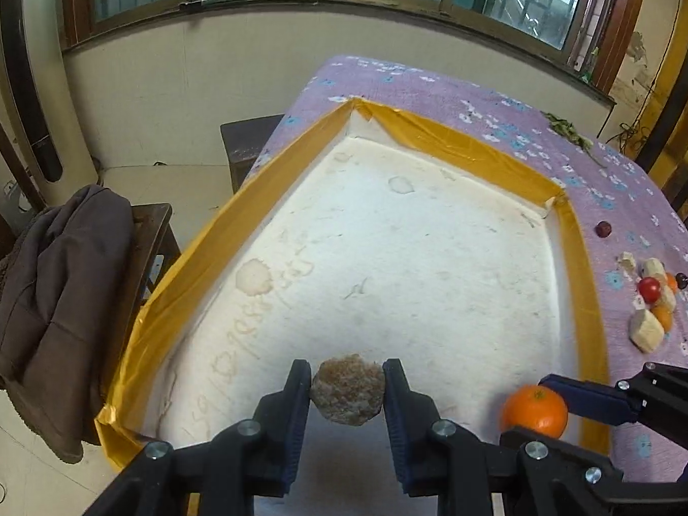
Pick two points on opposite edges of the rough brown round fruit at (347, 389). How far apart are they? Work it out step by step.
Physical span ≈ 2.8 cm
Endpoints: (342, 425), (353, 353)
Apparent span = sqrt((353 - 342)^2 + (425 - 353)^2) = 73 px
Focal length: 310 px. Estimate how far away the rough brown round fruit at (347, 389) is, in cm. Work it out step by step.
Distance = focal length * physical span / apparent span = 310 * 2.8 / 73 = 11.9 cm
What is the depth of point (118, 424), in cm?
8.8
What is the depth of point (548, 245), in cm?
24.3
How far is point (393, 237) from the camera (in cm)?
20.9
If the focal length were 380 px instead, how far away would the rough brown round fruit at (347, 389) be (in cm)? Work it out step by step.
Distance = focal length * physical span / apparent span = 380 * 2.8 / 73 = 14.6 cm
